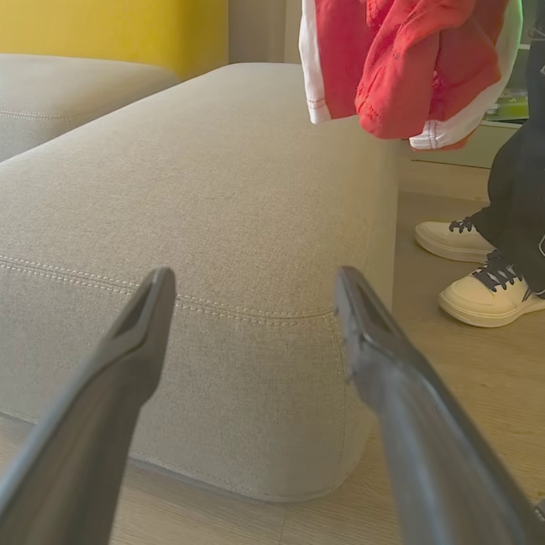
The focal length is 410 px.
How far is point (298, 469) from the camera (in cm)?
39.8
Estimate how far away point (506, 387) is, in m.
0.698
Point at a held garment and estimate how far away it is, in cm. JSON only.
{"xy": [404, 34], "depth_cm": 20.0}
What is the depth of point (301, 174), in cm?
50.6
